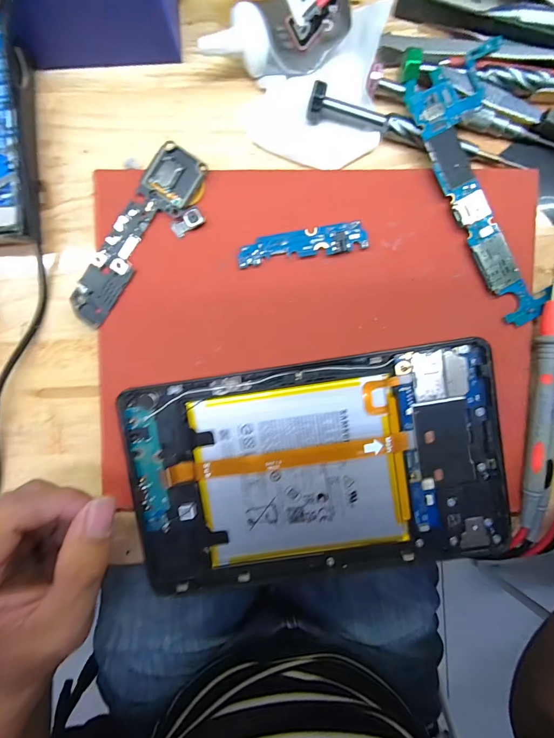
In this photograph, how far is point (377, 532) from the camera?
0.639ft

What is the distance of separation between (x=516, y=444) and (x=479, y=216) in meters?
0.131

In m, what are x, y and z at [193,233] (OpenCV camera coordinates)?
(-0.047, -0.076, 0.188)

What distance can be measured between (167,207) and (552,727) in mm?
462

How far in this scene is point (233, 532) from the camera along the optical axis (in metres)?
0.196

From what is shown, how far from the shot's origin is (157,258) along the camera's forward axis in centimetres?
18.9

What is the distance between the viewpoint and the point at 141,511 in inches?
7.66

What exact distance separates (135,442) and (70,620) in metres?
0.083

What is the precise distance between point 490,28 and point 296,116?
111mm

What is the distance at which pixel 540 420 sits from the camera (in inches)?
7.35

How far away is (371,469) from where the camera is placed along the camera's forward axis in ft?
0.633

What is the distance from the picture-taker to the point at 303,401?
19.0cm

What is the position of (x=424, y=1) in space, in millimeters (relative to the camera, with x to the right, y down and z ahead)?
(82, -205, 188)

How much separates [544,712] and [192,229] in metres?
0.436

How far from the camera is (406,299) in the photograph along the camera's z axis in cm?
19.1

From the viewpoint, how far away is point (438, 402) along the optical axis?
0.621ft

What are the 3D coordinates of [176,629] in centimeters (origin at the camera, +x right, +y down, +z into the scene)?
(-9.3, 24.1, 31.1)

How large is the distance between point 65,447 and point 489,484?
9.91 inches
